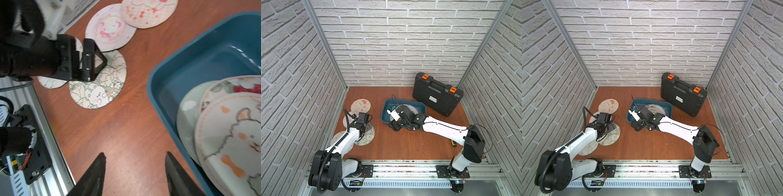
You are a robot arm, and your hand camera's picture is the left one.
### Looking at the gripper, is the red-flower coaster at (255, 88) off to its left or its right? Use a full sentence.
In this image, the red-flower coaster at (255, 88) sits on the gripper's right.

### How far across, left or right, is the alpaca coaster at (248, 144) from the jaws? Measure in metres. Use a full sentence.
The left/right gap between the gripper fingers and the alpaca coaster at (248, 144) measures 0.179 m right.

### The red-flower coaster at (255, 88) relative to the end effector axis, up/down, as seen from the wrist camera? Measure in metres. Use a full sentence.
The up/down move of the end effector in its own frame that lines it up with the red-flower coaster at (255, 88) is 0.013 m up.

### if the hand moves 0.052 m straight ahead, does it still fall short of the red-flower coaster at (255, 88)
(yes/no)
Yes

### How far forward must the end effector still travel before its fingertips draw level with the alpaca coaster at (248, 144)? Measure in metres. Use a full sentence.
Ignoring sideways offset, the alpaca coaster at (248, 144) is ahead of the fingertips along the approach axis by 0.064 m.

